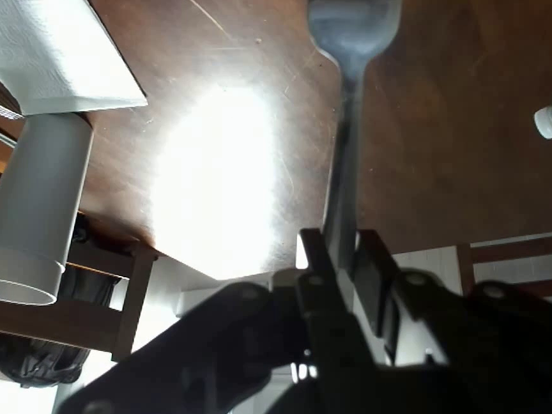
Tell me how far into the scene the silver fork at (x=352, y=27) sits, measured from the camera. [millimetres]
Somewhere near 183 millimetres.
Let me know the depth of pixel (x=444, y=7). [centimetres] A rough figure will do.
Estimated at 37 centimetres.
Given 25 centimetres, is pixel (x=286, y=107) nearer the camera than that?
No.
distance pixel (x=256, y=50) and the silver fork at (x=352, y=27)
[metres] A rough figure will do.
0.26 metres or so.
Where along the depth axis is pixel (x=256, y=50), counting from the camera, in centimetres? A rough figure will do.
Approximately 42 centimetres.
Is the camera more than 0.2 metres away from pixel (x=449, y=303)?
No.
